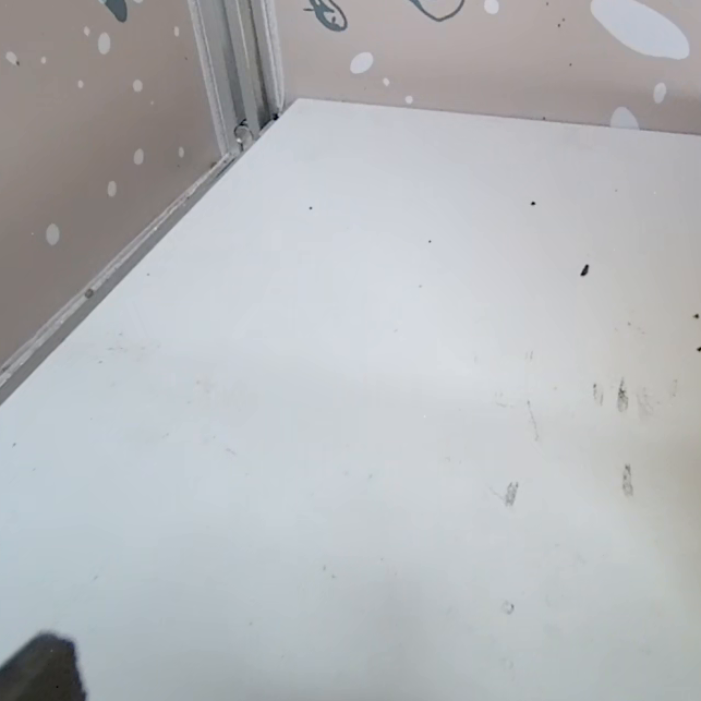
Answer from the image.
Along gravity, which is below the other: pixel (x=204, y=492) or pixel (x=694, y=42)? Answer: pixel (x=204, y=492)
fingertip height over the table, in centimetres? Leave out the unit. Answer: 10.9
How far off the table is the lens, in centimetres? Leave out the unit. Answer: 20.5
